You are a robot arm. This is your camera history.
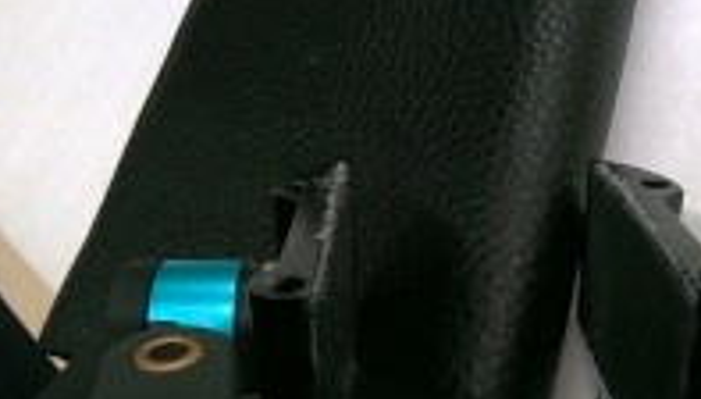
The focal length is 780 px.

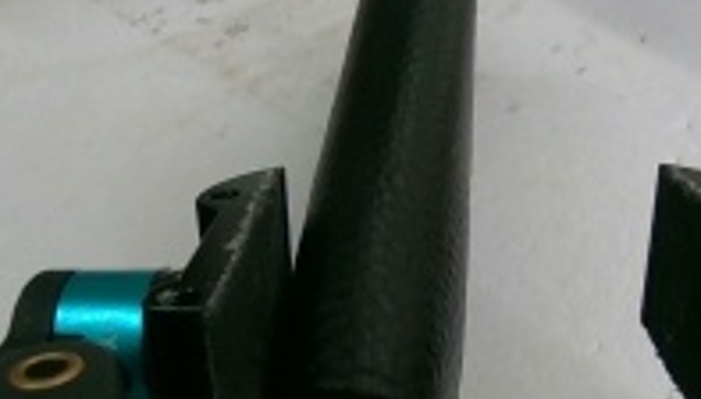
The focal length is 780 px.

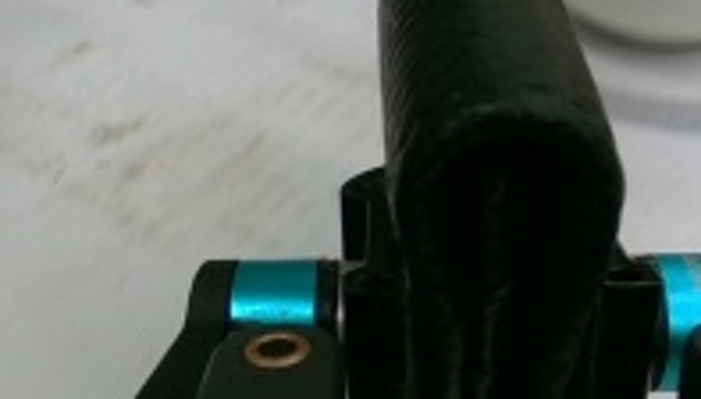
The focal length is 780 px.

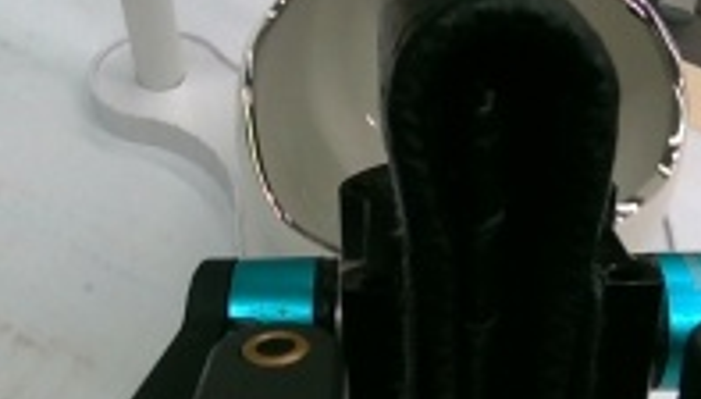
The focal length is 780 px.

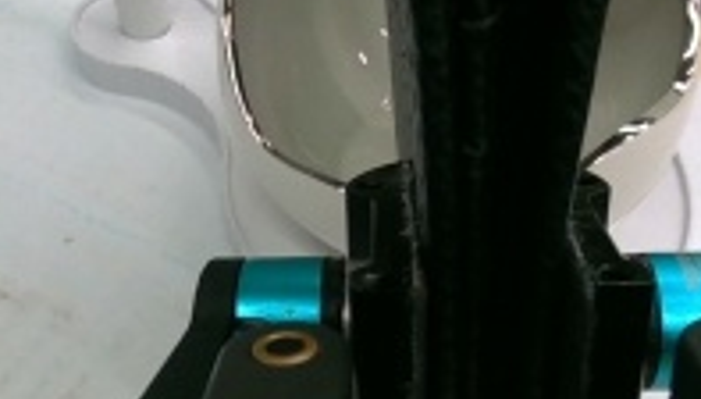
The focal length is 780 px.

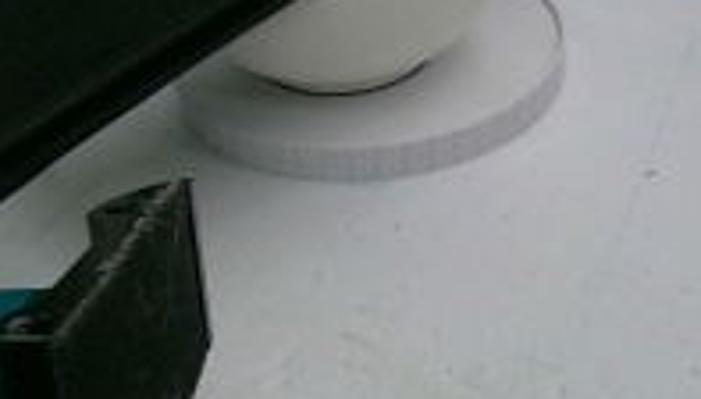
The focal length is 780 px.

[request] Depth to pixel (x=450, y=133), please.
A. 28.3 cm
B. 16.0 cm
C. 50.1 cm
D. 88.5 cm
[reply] A. 28.3 cm
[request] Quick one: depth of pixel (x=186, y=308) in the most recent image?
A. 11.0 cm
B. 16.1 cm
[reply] A. 11.0 cm
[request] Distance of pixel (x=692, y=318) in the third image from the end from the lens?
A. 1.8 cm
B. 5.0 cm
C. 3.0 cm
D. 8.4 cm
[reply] D. 8.4 cm
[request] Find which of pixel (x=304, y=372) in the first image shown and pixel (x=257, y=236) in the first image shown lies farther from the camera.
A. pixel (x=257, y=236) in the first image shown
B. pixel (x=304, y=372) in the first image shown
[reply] A. pixel (x=257, y=236) in the first image shown
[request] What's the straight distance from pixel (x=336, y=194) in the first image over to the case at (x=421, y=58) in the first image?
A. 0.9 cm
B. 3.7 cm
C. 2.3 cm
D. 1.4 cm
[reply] B. 3.7 cm
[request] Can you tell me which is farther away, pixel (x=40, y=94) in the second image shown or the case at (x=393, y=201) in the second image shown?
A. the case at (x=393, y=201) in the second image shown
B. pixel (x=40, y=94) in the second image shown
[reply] B. pixel (x=40, y=94) in the second image shown
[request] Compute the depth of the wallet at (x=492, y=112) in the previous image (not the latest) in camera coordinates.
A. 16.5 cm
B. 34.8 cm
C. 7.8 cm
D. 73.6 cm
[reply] C. 7.8 cm
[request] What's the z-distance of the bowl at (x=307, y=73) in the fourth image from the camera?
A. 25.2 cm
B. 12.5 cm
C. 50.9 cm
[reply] A. 25.2 cm
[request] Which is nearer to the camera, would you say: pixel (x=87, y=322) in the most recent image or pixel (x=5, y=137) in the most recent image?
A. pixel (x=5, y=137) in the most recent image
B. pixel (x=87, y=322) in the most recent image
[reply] B. pixel (x=87, y=322) in the most recent image
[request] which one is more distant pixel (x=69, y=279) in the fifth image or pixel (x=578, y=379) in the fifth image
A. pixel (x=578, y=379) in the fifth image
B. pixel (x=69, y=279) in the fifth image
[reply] B. pixel (x=69, y=279) in the fifth image
